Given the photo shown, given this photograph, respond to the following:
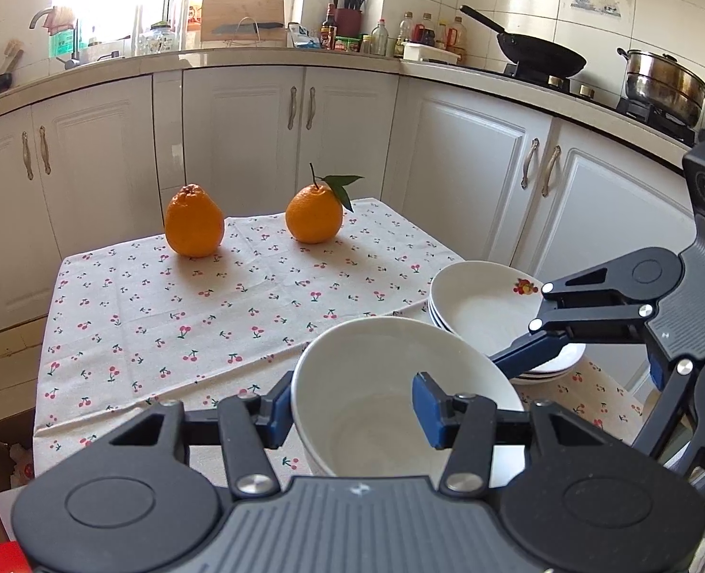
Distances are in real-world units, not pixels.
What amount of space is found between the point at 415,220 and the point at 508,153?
48.7cm

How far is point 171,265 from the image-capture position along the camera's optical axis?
0.418 m

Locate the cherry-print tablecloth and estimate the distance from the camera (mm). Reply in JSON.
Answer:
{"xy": [196, 318], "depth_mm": 346}

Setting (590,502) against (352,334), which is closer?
(590,502)

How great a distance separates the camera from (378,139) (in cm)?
125.9

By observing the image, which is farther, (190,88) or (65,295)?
(190,88)

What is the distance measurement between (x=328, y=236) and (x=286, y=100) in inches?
29.07

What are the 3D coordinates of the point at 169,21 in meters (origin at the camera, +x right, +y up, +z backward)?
(-0.704, 1.018, -0.940)

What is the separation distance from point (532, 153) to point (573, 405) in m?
0.725

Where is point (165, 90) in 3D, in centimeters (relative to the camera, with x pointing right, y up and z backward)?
(-52.0, 54.5, -77.7)

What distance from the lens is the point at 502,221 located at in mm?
954

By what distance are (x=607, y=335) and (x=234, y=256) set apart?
1.388ft

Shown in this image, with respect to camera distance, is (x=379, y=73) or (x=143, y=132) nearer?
(x=143, y=132)

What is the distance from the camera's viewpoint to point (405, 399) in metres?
0.182

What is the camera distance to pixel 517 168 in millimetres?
857

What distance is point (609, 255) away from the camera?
698 mm

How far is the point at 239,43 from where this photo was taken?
1105 mm

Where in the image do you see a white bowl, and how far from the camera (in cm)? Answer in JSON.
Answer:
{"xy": [388, 356], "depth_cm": 18.6}

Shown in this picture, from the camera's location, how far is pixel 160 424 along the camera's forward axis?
85 millimetres
